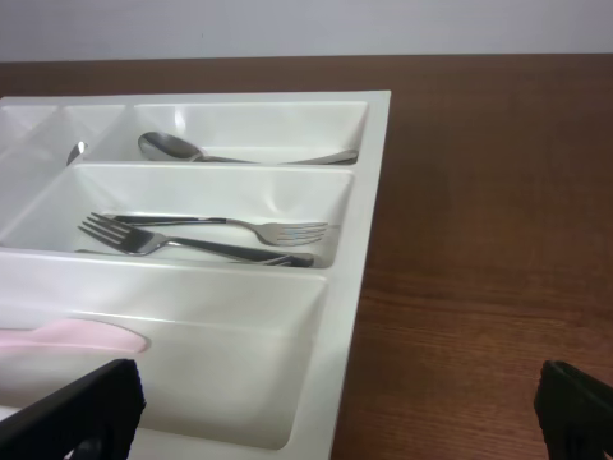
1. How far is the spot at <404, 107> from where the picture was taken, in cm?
The depth is 45.9 centimetres.
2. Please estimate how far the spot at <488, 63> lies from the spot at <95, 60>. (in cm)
About 60.9 centimetres.
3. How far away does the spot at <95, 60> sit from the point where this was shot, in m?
Looks like 0.695 metres.
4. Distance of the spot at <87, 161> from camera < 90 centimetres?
Yes.
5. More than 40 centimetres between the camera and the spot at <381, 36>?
Yes.
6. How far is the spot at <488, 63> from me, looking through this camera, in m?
It's roughly 0.516 metres from the lens.
